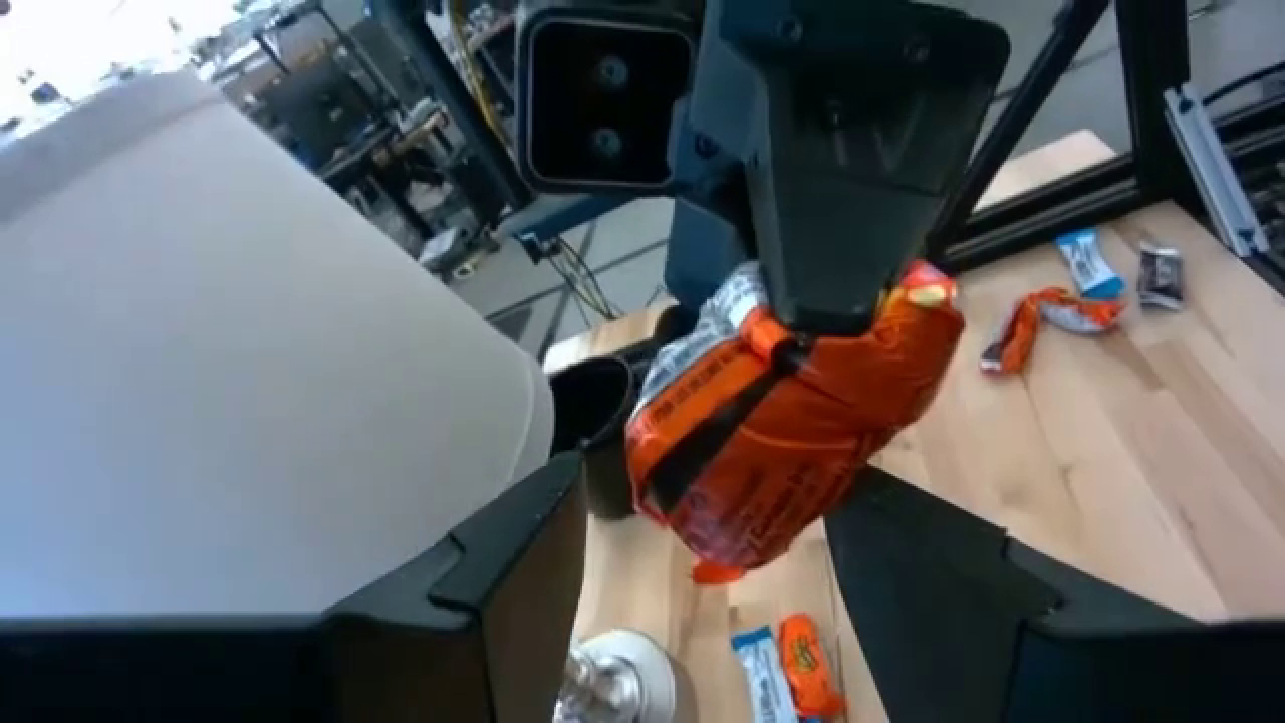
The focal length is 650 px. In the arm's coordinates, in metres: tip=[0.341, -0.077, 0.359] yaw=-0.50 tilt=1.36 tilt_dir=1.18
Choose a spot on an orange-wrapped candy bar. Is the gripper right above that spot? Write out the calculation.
Orange-wrapped candy bar: pixel (804, 422)
Going straight down, the gripper lands at: (708, 481)
Offset right in the image ≈ 0.021 m
Offset up in the image ≈ -0.010 m (measured parallel to the ground, though from here the point appears above the landing spot)
Image right, in the arm's axes = (cos(yaw), sin(yaw)) = (cos(-0.50), sin(-0.50)) = (0.878, -0.479)
Image up, in the arm's axes = (-sin(yaw), cos(yaw)) = (0.479, 0.878)
Move = offset right * image right + offset up * image up = 0.021 * (0.878, -0.479) + (-0.010) * (0.479, 0.878) = (0.014, -0.019) m
New position = tip + move = (0.341, -0.077) + (0.014, -0.019) = (0.355, -0.096) m
Length of the move = sqrt(0.014^2 + (-0.019)^2) = 0.024 m
Lined up (within 0.02 m)? 0.024 >= 0.02, so no
